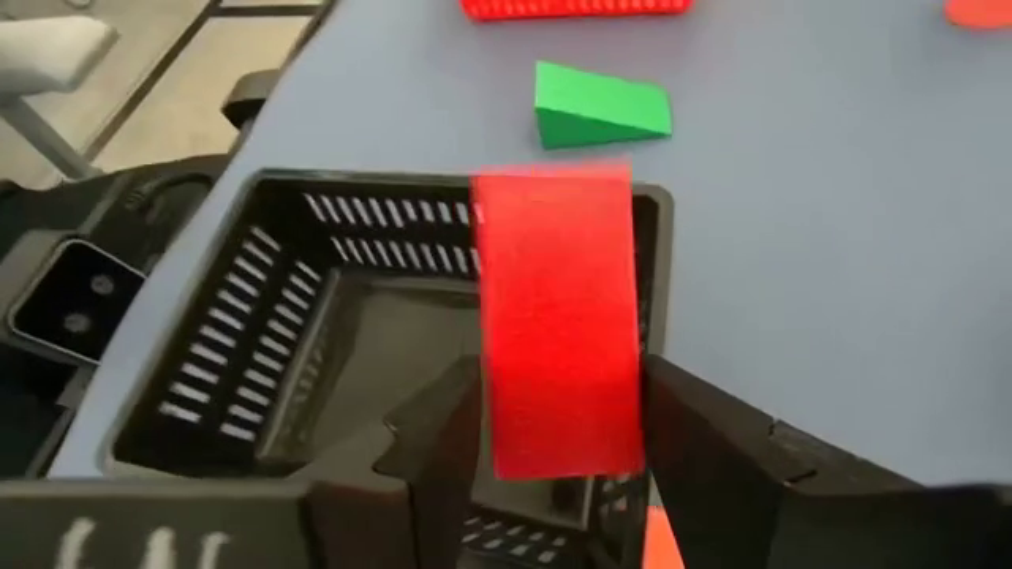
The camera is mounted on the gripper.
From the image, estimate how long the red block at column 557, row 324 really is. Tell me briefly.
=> Around 61 mm, longest side.
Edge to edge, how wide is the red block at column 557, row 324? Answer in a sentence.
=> I'd say 31 mm.
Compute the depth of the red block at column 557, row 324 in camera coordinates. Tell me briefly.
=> Somewhere near 100 mm.
